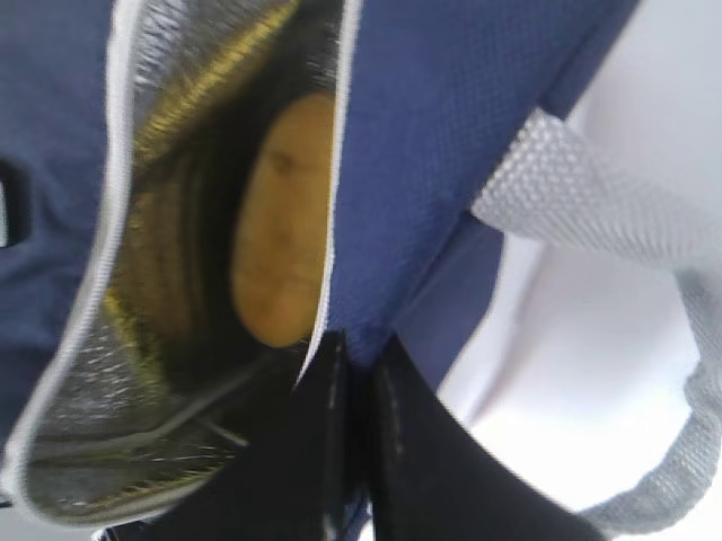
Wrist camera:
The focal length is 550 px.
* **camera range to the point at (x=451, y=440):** 7.7 cm
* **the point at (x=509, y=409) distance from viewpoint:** 30.0 cm
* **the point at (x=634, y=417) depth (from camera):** 26.9 cm
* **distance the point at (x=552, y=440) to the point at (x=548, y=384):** 2.9 cm
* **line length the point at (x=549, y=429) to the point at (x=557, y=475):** 2.3 cm
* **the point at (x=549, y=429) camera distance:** 29.1 cm
